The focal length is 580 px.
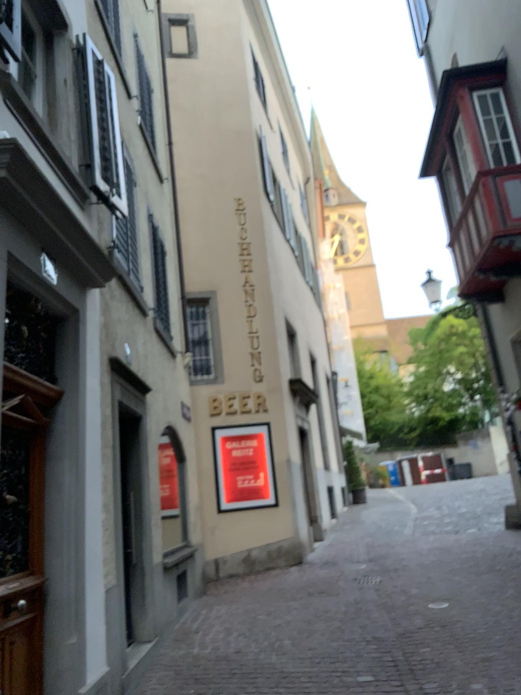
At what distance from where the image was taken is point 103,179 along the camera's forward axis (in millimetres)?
4328

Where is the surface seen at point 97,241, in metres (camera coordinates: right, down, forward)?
(-1.14, -0.72, 4.05)

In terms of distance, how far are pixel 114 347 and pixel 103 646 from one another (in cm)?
210

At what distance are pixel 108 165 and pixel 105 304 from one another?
1055mm

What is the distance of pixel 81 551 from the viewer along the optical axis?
3.47 m

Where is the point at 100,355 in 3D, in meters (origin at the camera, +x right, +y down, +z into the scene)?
(-1.10, 0.07, 3.98)

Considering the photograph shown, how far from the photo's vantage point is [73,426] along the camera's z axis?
140 inches

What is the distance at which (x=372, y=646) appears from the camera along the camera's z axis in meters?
4.73

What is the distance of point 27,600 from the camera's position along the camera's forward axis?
2949mm

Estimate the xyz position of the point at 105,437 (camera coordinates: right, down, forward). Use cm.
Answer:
(-109, 64, 408)

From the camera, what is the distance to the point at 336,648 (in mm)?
4750

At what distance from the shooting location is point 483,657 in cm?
429

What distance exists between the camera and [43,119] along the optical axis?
403 centimetres

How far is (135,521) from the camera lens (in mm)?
4828

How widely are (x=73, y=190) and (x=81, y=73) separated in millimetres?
1211
